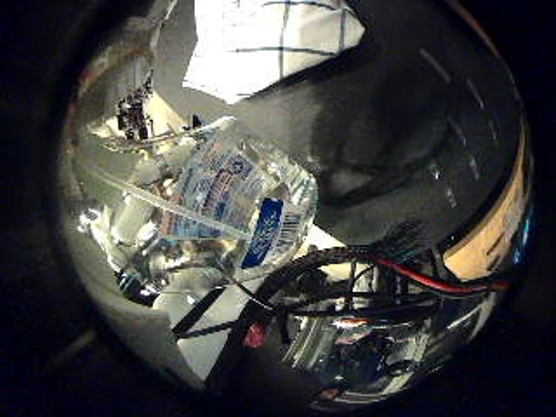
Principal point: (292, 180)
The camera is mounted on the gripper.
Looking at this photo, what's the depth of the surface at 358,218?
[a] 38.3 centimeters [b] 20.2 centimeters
b

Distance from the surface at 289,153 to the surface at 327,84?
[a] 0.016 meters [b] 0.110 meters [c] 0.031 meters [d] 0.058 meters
b

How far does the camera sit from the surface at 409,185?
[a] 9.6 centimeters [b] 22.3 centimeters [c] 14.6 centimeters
c

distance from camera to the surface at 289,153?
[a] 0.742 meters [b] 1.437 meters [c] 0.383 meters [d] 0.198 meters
d

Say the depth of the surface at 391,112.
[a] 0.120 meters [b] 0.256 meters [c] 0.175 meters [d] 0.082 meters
a

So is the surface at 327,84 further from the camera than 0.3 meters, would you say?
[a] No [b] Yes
a

